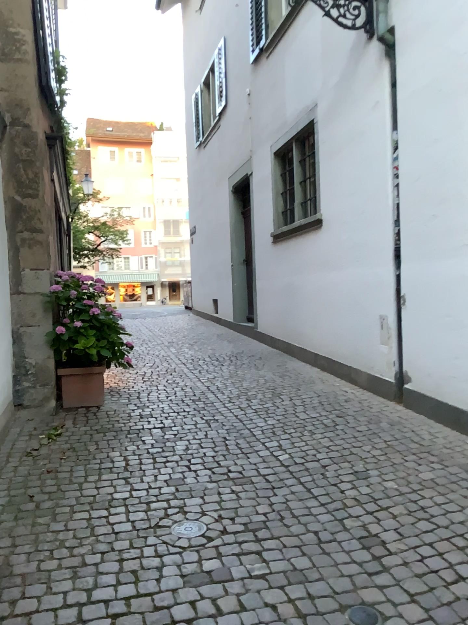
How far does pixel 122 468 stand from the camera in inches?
136

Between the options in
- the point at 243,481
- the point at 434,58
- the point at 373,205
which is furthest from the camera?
the point at 373,205

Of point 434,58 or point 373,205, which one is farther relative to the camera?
point 373,205

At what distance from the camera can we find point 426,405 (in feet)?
14.2

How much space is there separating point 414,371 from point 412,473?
141 cm

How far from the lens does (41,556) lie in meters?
2.41

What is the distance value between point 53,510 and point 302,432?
201cm

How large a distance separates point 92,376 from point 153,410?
0.65 metres

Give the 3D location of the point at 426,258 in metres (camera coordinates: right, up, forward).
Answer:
(1.60, 0.39, 4.27)

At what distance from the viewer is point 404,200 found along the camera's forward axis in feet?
14.3

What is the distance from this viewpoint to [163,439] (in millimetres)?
4035

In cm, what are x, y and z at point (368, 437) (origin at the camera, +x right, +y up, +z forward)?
(102, -99, 392)

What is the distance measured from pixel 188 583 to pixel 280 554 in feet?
1.56

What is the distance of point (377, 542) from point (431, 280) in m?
2.39

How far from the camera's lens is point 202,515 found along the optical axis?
2.82m

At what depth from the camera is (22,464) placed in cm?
354

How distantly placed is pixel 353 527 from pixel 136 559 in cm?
110

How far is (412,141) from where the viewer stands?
421 centimetres

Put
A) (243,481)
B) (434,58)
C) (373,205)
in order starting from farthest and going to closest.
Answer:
(373,205) > (434,58) > (243,481)

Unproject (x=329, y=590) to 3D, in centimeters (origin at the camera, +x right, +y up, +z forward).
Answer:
(40, -119, 217)

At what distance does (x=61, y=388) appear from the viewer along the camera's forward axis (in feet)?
16.0
